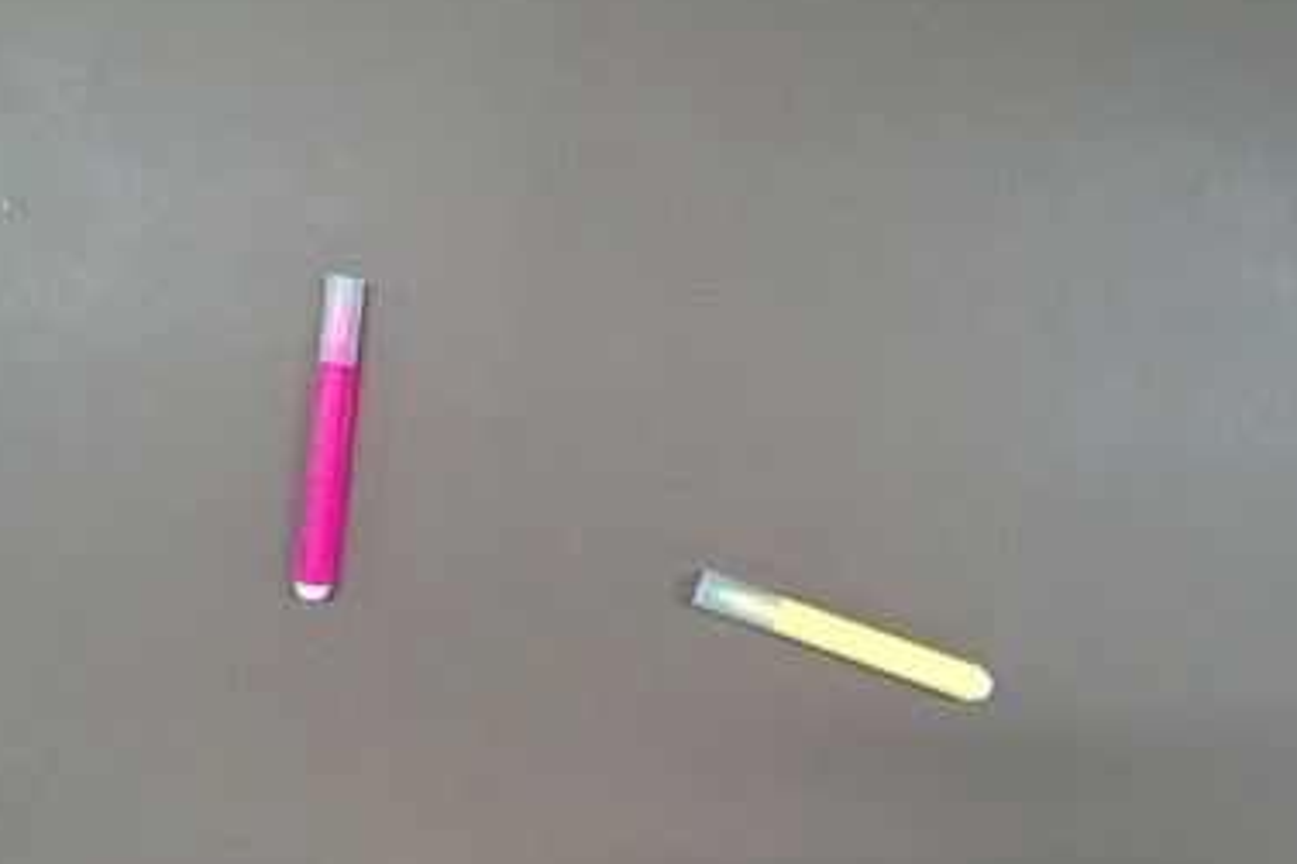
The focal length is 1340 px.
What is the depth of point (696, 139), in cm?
54.3
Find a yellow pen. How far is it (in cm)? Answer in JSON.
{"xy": [775, 614], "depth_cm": 56.4}
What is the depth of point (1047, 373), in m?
0.556
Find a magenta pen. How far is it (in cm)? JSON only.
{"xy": [345, 290], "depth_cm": 54.2}
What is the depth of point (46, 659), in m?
0.568
